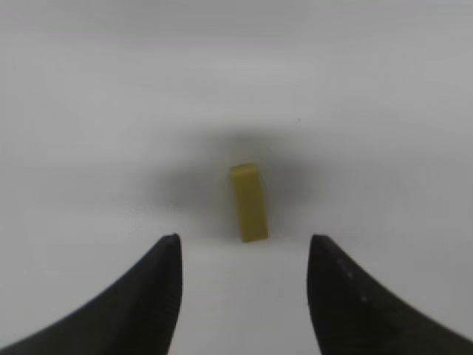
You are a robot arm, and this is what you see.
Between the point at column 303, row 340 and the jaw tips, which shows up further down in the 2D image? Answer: The point at column 303, row 340.
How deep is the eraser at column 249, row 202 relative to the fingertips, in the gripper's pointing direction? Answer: About 4.7 cm.
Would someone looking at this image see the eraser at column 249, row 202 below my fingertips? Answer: No.
